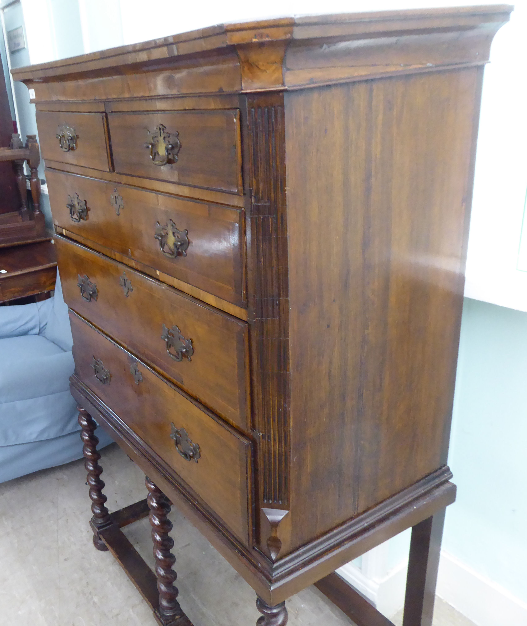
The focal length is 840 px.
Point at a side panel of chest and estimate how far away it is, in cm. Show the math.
Location: (375, 282)
Endpoints: (353, 515), (394, 79)
Span in pixels = √((394 - 353)² + (515 - 79)²) = 438 px
True span ≈ 83.0 cm
Depth = focal length × true span / span in pixels = 840 × 83.0 / 438 = 159.2 cm
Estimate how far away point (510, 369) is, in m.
1.93
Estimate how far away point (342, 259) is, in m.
1.53
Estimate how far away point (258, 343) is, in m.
1.53
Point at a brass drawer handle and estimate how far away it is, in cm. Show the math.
Location: (163, 146)
Endpoints: (159, 124), (166, 164)
Span in pixels = √((166 - 159)² + (164 - 124)²) = 41 px
True span ≈ 7.8 cm
Depth = focal length × true span / span in pixels = 840 × 7.8 / 41 = 159.8 cm
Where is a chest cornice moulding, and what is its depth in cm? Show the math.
Location: (282, 53)
Endpoints: (15, 79), (507, 19)
Span in pixels = √((507 - 15)² + (79 - 19)²) = 496 px
True span ≈ 83.7 cm
Depth = focal length × true span / span in pixels = 840 × 83.7 / 496 = 141.8 cm
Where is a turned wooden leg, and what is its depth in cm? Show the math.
Location: (93, 477)
Endpoints: (81, 406), (103, 551)
Span in pixels = √((103 - 81)² + (551 - 406)²) = 147 px
True span ≈ 45.7 cm
Depth = focal length × true span / span in pixels = 840 × 45.7 / 147 = 261.1 cm
